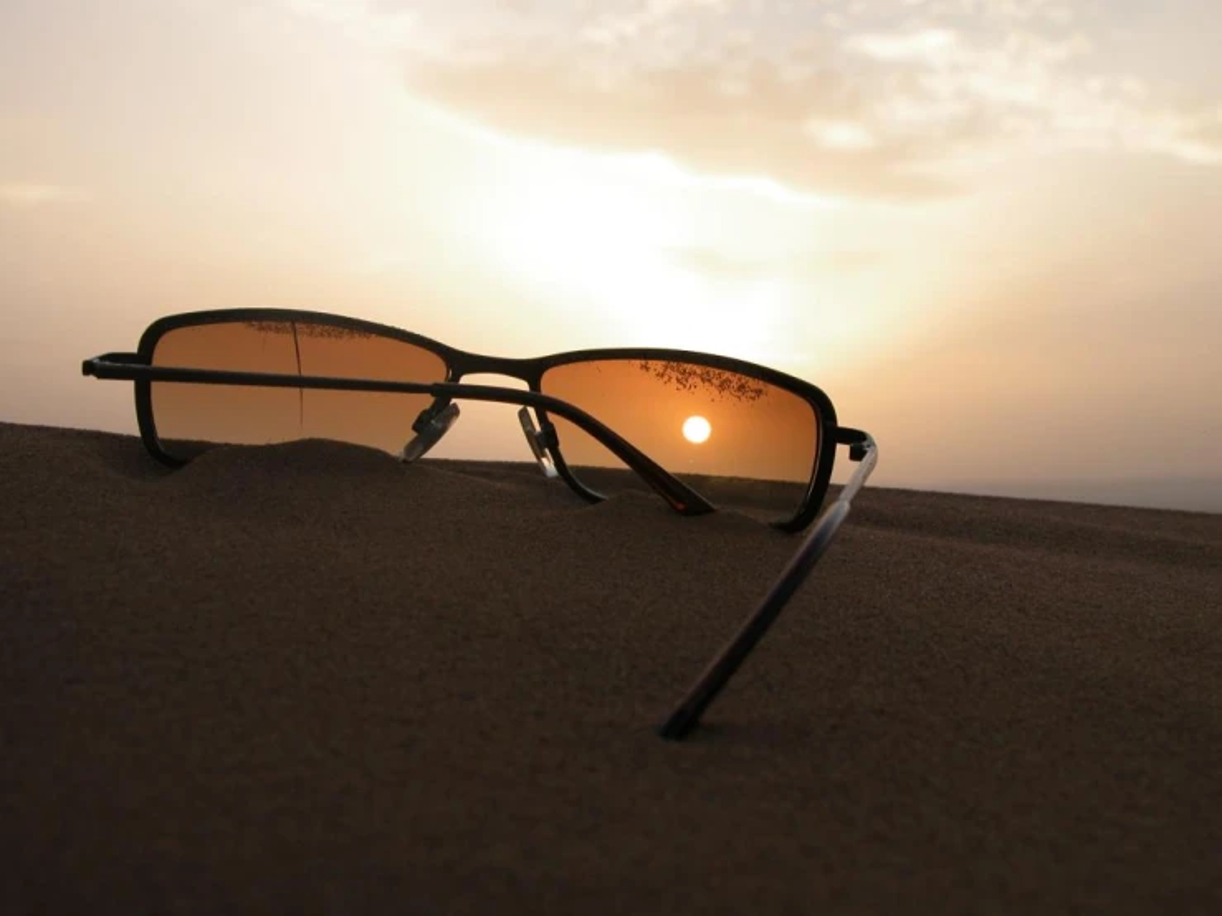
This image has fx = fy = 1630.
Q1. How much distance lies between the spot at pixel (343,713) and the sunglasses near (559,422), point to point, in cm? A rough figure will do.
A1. 14

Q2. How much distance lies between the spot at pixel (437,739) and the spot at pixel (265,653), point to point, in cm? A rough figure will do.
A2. 3

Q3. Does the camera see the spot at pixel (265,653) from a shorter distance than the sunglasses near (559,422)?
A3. yes

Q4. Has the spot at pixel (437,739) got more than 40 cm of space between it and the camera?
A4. no

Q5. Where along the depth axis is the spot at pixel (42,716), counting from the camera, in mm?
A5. 198

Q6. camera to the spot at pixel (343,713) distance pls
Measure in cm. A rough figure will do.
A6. 20

